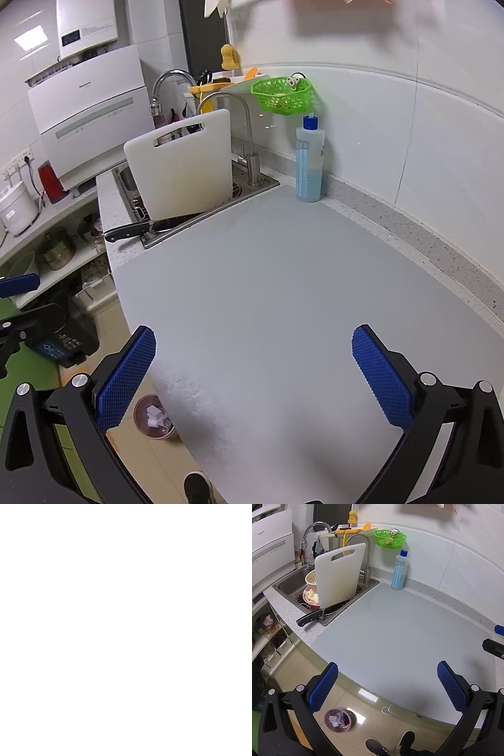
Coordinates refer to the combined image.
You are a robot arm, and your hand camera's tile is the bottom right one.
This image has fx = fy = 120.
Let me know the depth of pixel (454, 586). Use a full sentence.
In camera coordinates, pixel (454, 586) has a depth of 479 millimeters.

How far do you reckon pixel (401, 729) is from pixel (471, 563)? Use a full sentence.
Pixel (401, 729) and pixel (471, 563) sit about 1285 millimeters from each other.

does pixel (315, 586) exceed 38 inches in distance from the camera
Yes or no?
no

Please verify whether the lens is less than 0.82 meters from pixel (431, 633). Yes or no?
yes

